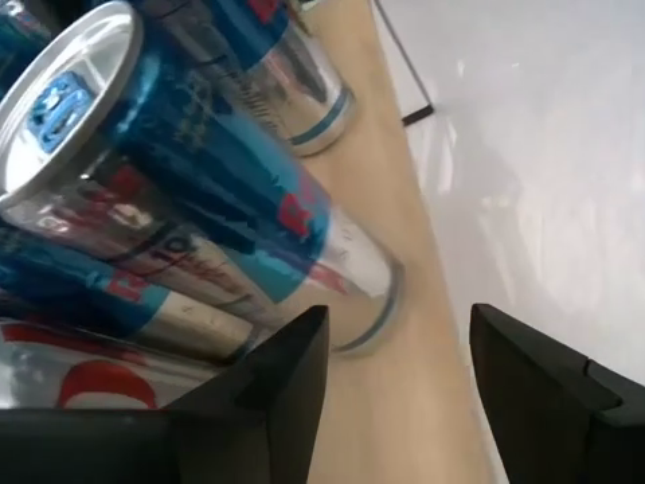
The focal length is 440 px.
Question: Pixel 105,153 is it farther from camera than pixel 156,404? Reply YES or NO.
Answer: NO

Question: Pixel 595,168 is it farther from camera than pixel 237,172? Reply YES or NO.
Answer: YES

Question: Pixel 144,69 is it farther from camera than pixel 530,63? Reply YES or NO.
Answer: NO

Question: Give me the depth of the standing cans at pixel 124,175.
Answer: 0.091 metres

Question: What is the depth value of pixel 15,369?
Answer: 0.107 metres

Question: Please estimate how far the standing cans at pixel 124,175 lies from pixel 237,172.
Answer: 0.025 metres

